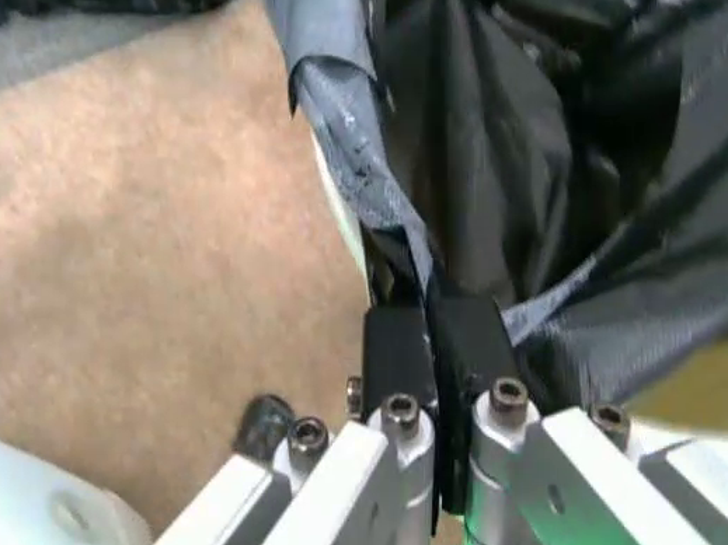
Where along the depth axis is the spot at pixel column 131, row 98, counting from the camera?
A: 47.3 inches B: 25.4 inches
B

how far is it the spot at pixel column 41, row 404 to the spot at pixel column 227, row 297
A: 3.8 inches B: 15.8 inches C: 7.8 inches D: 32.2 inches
C

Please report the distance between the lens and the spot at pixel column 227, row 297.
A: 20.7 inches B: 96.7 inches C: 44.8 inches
A

